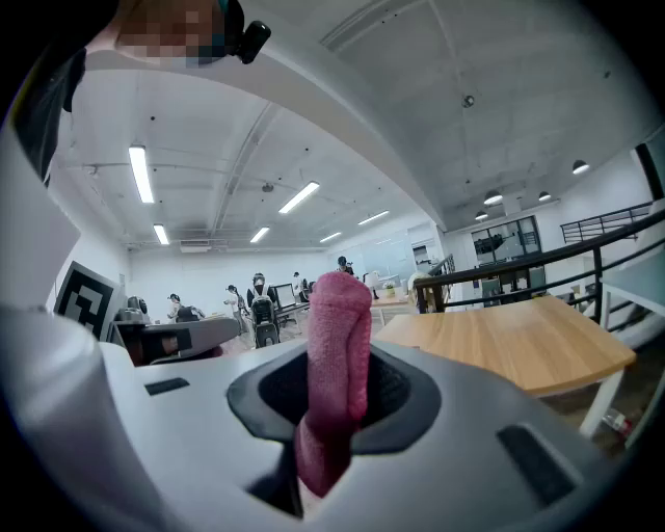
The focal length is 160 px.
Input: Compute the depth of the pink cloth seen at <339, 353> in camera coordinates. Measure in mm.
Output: 74
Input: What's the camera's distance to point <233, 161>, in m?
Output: 2.193
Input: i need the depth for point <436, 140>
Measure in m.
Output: 2.604
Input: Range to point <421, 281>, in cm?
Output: 121.5
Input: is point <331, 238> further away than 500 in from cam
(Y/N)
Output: N
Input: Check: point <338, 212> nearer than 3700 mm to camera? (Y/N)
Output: N
